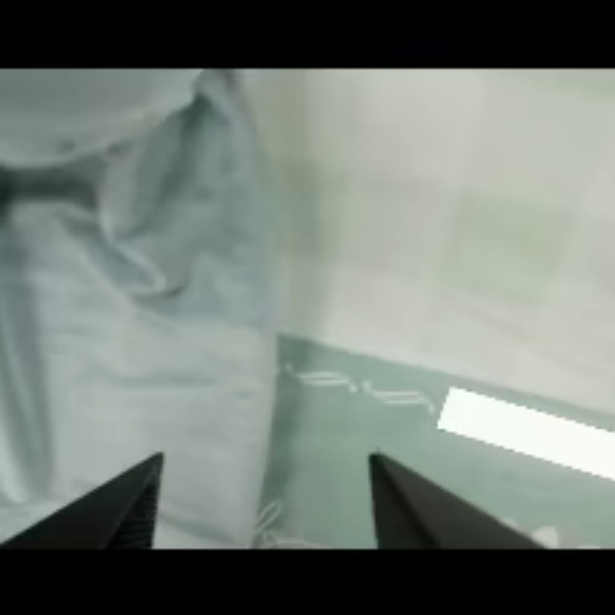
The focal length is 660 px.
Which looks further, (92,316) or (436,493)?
(92,316)

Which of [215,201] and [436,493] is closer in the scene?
[436,493]

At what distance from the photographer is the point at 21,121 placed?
26.1 cm

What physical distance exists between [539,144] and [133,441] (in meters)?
0.25

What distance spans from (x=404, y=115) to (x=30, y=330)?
0.21 metres

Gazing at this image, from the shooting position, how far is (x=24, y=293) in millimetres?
311

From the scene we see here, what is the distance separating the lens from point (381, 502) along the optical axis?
0.18 meters

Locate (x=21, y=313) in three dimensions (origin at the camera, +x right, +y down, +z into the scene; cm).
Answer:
(-14.3, 0.3, 31.9)

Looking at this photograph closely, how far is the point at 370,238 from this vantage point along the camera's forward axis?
0.26 m

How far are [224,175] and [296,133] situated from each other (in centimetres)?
3.4

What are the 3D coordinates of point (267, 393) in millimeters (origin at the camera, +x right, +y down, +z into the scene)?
(-19, 41, 314)

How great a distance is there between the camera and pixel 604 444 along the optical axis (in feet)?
0.95

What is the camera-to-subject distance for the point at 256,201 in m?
0.26

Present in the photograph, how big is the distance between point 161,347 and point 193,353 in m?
0.02

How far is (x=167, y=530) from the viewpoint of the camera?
0.38m

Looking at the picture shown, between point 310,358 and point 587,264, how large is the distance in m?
0.12

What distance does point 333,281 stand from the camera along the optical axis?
0.901 feet

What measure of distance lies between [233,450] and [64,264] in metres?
0.13

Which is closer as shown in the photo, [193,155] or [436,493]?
[436,493]

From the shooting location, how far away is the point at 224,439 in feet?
1.10

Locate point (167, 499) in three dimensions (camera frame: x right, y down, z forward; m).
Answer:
(-0.081, 0.111, 0.369)
